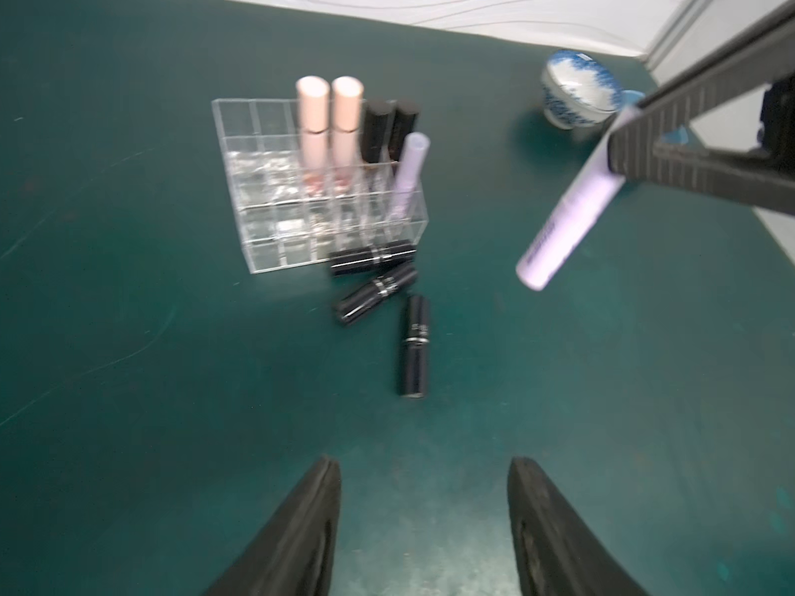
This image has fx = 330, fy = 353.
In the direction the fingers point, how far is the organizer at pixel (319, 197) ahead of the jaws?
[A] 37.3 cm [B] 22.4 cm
[B]
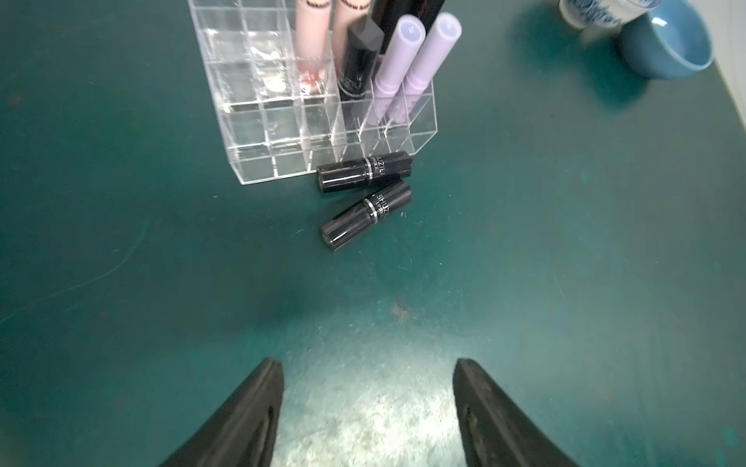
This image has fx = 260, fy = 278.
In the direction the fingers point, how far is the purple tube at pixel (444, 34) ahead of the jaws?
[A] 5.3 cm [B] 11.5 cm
[B]
